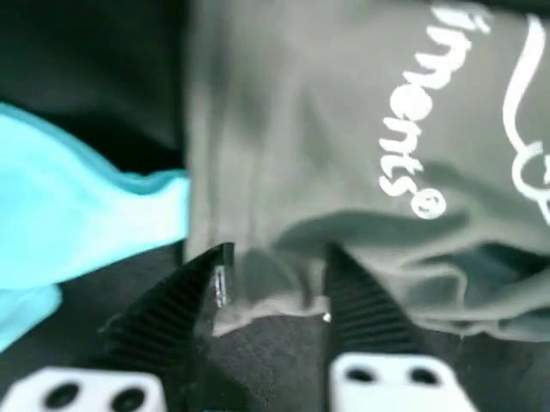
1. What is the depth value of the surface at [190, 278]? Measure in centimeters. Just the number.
11.1
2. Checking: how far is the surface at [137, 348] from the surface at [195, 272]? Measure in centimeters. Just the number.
3.3
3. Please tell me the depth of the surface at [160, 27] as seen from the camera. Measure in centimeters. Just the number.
14.1
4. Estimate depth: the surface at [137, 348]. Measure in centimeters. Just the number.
8.4
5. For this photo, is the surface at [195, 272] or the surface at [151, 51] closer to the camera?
surface at [195, 272]
